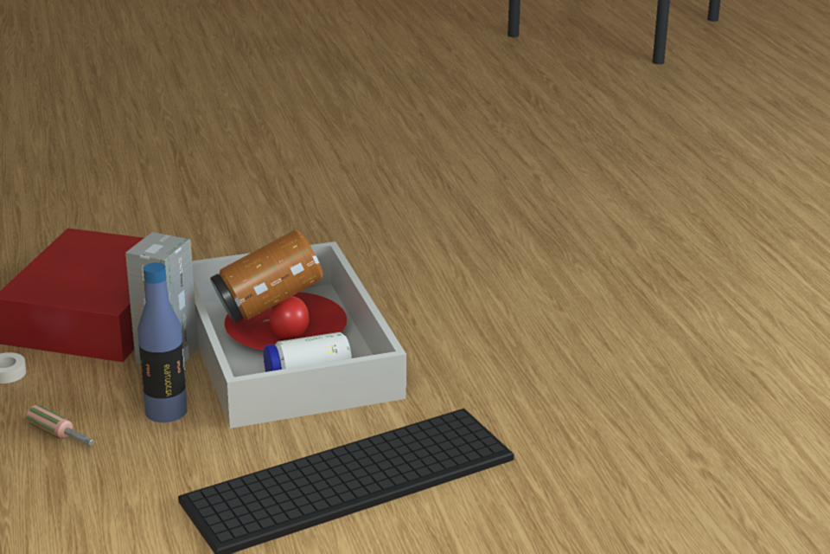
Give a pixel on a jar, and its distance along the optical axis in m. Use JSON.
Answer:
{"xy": [267, 276], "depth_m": 2.176}

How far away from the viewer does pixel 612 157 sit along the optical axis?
2922 mm

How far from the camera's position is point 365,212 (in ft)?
8.807

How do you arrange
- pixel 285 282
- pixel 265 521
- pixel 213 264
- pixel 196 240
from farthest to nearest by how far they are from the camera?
pixel 196 240, pixel 213 264, pixel 285 282, pixel 265 521

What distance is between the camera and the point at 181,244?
2137 mm

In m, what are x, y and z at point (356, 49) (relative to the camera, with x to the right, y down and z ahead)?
(-0.140, -0.543, 3.493)

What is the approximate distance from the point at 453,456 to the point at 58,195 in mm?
1129

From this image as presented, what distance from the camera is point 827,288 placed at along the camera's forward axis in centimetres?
243.8

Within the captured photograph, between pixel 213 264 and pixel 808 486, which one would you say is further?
pixel 213 264

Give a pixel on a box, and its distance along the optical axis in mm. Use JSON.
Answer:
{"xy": [73, 298], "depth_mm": 2213}

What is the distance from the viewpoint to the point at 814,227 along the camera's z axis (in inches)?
104.24

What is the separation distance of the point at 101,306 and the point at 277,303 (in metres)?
0.264

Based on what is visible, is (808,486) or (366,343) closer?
(808,486)

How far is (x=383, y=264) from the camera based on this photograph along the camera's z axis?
250.0cm

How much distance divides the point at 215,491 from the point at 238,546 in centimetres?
11.1

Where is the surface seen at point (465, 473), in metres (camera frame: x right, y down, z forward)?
(0.068, 0.262, 1.949)

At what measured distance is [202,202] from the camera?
2718 millimetres

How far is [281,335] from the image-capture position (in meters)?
2.237

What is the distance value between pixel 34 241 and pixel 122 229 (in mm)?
155
